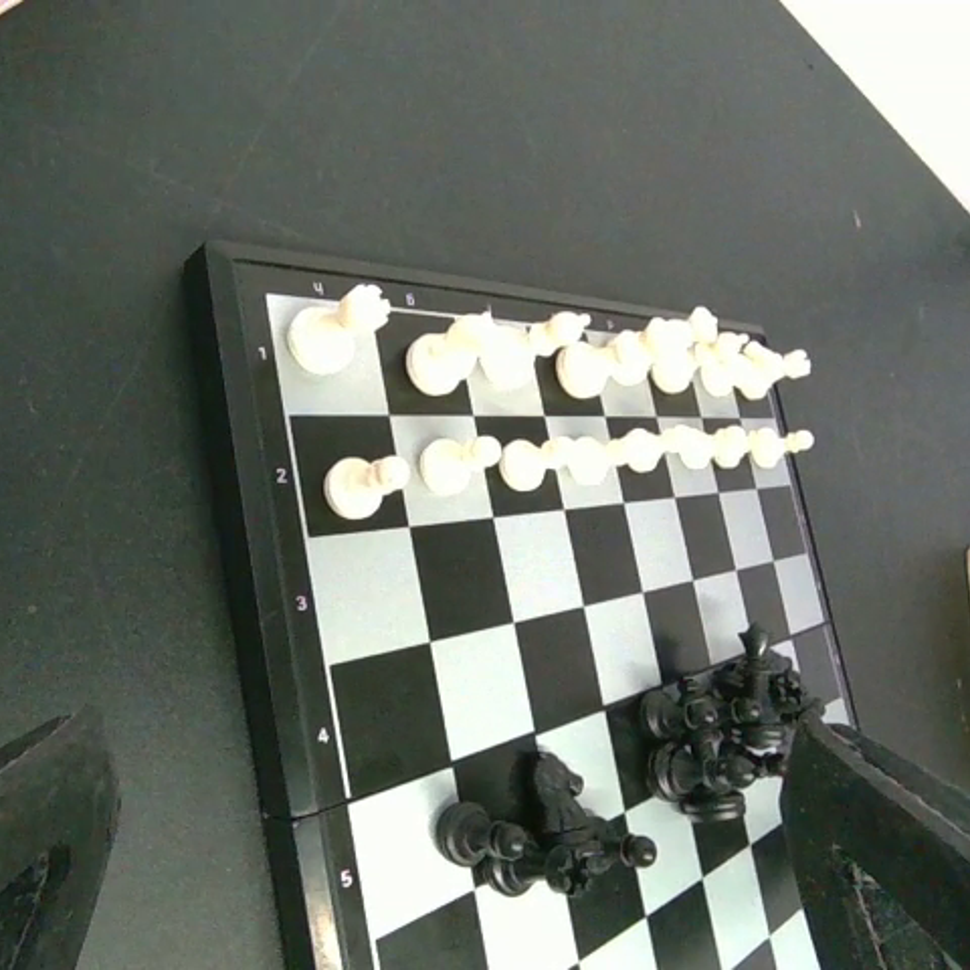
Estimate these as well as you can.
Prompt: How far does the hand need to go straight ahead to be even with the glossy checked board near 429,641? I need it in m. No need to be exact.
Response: 0.10 m.

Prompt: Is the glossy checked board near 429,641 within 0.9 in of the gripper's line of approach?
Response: No.

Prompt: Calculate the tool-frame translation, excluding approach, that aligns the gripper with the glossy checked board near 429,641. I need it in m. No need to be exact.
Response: 0.01 m to the left, then 0.06 m down.

